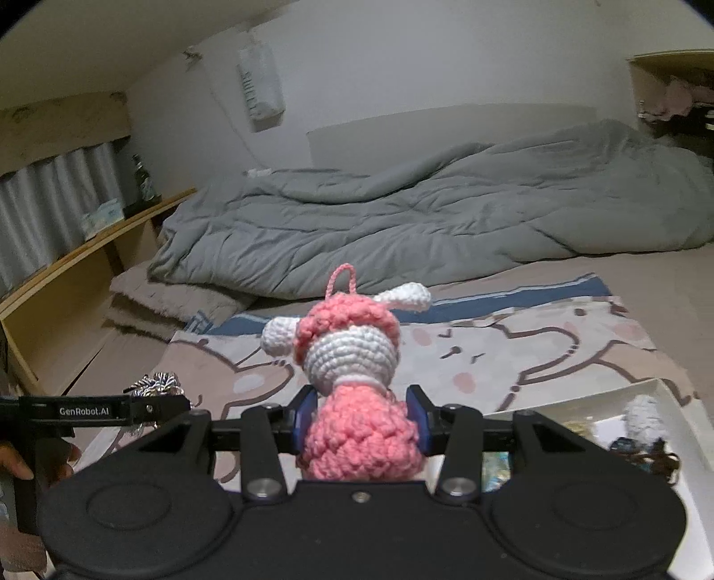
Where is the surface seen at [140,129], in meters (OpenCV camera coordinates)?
(-1.051, -0.851, 1.128)

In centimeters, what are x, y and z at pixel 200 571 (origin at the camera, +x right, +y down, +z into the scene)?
(-2.4, 3.8, 3.3)

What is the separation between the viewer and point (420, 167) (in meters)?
1.003

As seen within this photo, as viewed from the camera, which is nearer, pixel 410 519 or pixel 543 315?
pixel 410 519

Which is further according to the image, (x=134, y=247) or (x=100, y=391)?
(x=134, y=247)

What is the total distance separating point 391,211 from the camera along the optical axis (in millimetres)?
934

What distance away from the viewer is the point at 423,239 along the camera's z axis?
0.773 metres

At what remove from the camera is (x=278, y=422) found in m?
0.100

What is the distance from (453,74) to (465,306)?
0.913m

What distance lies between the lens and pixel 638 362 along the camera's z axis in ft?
1.195

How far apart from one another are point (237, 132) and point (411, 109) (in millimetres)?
695

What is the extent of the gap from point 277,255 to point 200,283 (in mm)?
227

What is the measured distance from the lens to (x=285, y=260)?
79.9 cm

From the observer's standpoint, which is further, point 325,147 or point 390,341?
point 325,147

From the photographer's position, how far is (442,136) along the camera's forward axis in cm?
106.4

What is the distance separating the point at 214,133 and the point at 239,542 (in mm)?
1479

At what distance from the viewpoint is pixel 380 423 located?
0.103m
